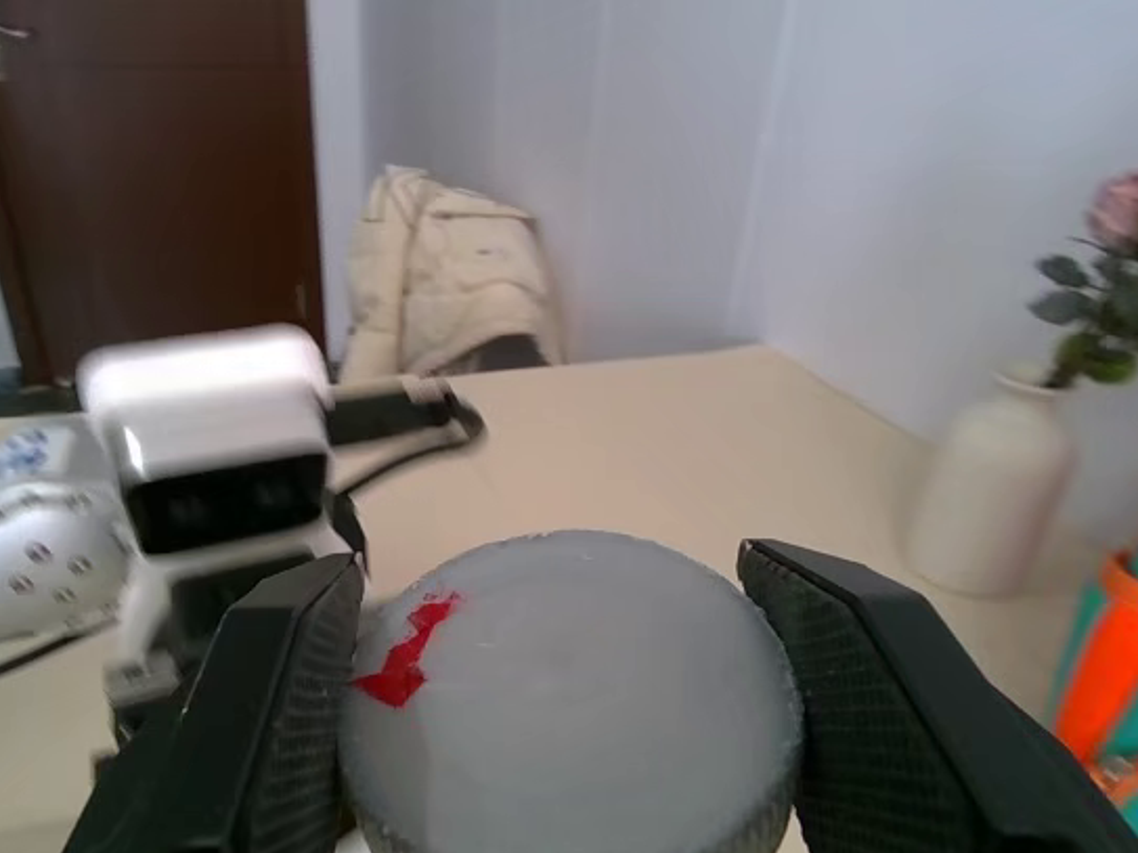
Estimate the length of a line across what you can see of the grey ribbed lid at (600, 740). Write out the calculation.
True span ~ 4.7 cm
Opposite edges: (340, 740), (799, 740)
Span in pixels = 799 - 340 = 459 px
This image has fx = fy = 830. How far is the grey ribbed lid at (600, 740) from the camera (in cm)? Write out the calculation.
Depth = focal length * true span / span in pixels = 830 * 4.7 / 459 = 8.5 cm
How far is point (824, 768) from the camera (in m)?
0.083
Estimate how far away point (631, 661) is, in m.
0.089
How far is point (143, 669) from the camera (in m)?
0.197
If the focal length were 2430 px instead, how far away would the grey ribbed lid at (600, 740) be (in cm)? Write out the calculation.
Depth = focal length * true span / span in pixels = 2430 * 4.7 / 459 = 24.9 cm
